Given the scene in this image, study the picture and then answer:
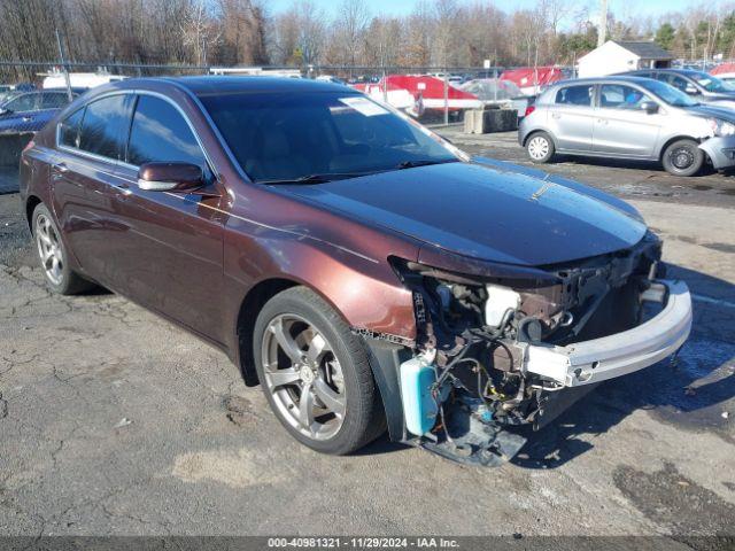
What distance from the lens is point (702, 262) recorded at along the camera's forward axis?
6.14 m

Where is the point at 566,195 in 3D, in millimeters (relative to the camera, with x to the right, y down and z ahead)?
(1150, -461, 3771)

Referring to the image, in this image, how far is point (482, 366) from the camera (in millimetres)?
2680

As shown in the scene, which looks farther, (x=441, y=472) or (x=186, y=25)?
(x=186, y=25)

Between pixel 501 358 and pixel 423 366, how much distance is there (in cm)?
32

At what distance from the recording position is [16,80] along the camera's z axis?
65.4ft

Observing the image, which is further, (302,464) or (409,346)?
(302,464)

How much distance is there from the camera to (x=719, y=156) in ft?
35.1

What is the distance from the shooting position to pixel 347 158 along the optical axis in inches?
153

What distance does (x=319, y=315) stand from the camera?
288cm

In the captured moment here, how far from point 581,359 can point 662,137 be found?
395 inches

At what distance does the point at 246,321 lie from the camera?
3.41 metres

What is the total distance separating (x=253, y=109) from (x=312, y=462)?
2065 mm

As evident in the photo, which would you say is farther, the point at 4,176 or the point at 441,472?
the point at 4,176

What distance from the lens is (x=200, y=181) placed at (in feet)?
11.4

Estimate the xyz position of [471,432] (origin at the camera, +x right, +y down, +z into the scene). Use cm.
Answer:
(45, 67, 281)

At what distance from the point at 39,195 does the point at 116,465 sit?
298 cm

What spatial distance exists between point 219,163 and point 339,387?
1.37 meters

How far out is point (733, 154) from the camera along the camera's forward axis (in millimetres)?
10680

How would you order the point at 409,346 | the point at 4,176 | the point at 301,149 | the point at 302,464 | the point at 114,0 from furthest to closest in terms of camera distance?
the point at 114,0, the point at 4,176, the point at 301,149, the point at 302,464, the point at 409,346

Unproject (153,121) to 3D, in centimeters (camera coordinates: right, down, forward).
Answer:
(-133, -96, 405)

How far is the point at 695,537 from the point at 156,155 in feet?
11.1

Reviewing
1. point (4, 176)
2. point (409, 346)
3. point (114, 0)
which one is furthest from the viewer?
point (114, 0)
